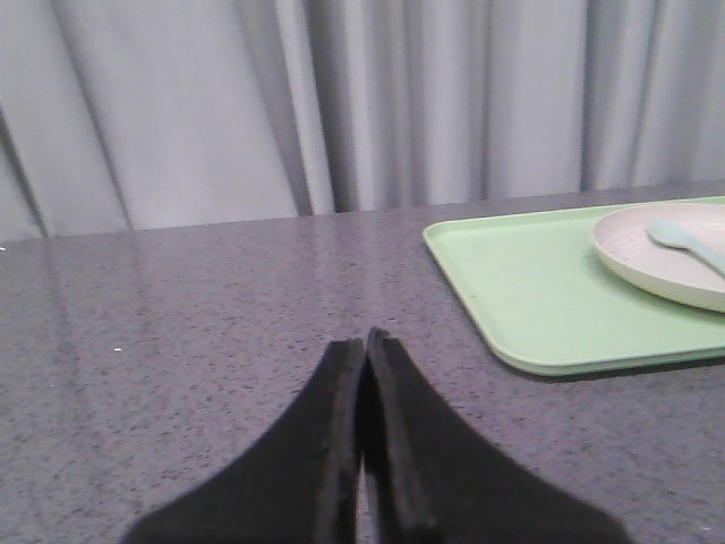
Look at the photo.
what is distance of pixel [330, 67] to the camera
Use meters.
Depth: 0.626 m.

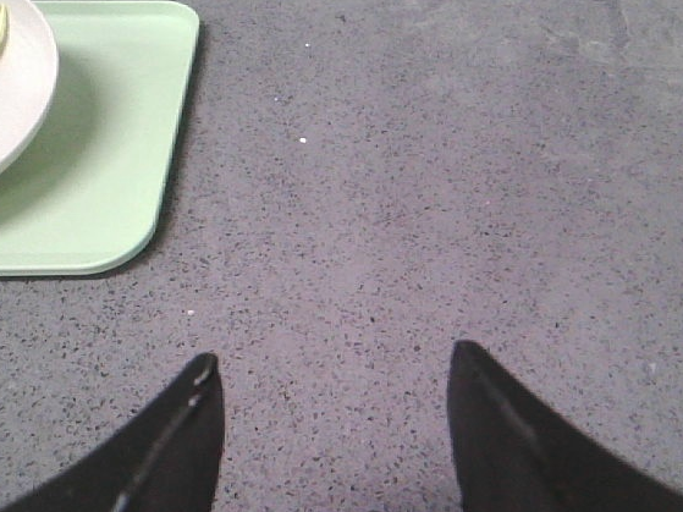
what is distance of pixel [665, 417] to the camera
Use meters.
Depth: 0.284 m.

